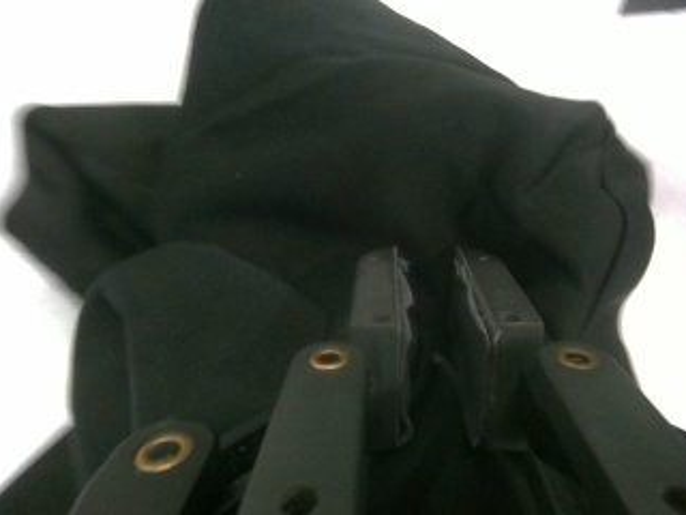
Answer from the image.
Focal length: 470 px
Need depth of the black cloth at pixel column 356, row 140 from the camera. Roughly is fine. Somewhere near 13 cm.
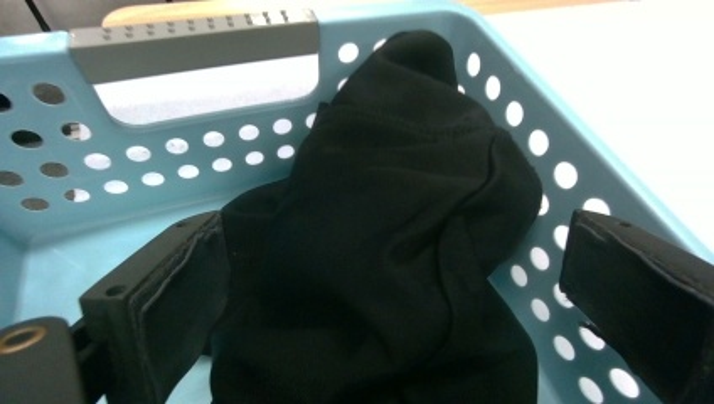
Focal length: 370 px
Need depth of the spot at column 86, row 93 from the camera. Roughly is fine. Somewhere near 12 cm.
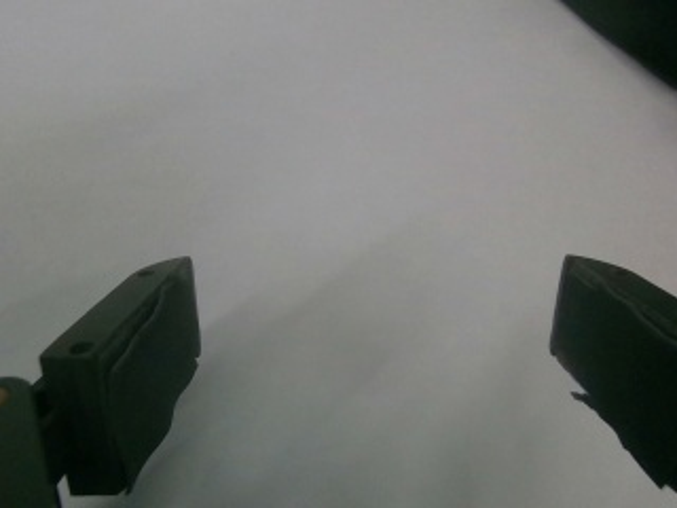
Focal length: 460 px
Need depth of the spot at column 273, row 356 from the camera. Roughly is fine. Somewhere near 13 cm.
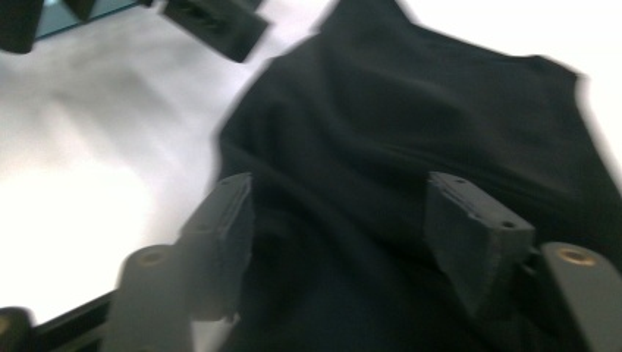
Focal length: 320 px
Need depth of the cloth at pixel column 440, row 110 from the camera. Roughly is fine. Somewhere near 17 cm.
